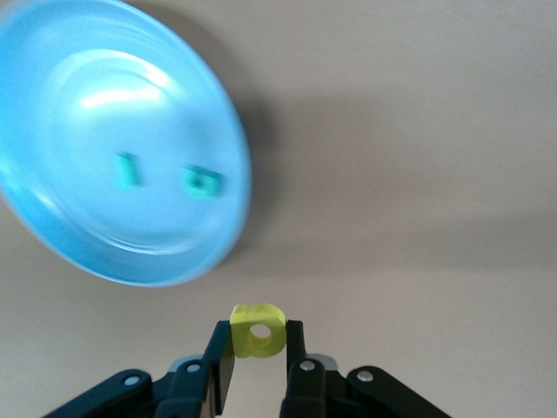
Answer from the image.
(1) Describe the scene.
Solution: A black gripper holds a small yellow piece with a hole in it above a plain, pale surface. To the upper left is a round, shiny blue dish with small teal pieces in it. Soft shadows fall across the surface to the right of the dish.
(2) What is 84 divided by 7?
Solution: It's 12.
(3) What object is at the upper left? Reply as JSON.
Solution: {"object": "blue plate"}
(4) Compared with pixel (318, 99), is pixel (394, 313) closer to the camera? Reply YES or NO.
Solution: NO
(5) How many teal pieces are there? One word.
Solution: Two
